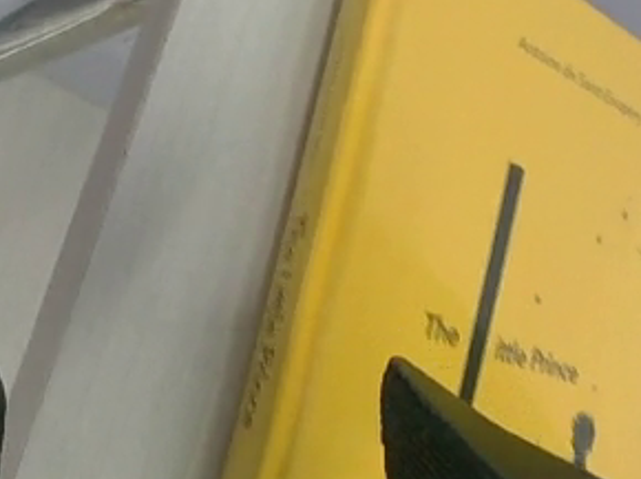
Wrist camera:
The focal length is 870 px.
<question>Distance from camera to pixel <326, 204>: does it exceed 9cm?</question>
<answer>yes</answer>
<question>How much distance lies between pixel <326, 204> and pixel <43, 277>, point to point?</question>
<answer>30.4cm</answer>
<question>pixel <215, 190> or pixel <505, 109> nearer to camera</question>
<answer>pixel <215, 190></answer>
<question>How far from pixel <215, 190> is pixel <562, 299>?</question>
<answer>10.8cm</answer>
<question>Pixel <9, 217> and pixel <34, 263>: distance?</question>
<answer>2.9cm</answer>
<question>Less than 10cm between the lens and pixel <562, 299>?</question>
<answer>no</answer>
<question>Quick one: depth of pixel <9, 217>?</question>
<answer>44.5cm</answer>
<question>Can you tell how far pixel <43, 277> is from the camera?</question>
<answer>45.8cm</answer>
